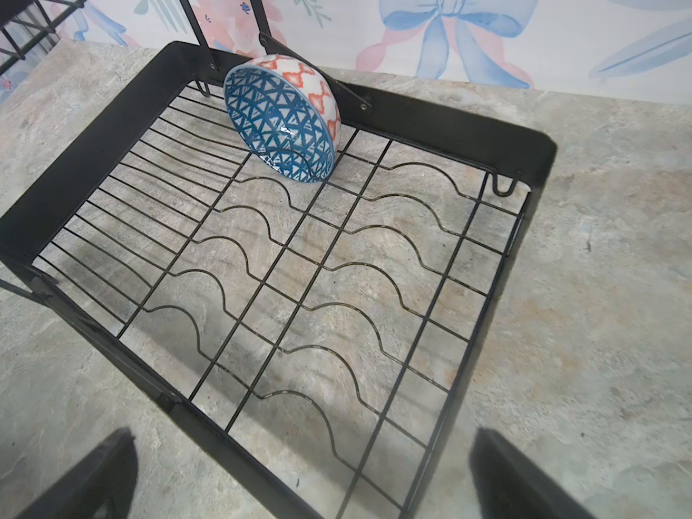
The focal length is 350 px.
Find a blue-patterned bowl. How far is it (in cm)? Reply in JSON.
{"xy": [280, 102], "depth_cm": 35.0}
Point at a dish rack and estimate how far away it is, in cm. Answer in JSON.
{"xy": [291, 308], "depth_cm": 29.9}
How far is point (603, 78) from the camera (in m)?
0.330
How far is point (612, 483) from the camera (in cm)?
21.4
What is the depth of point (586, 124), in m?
0.327
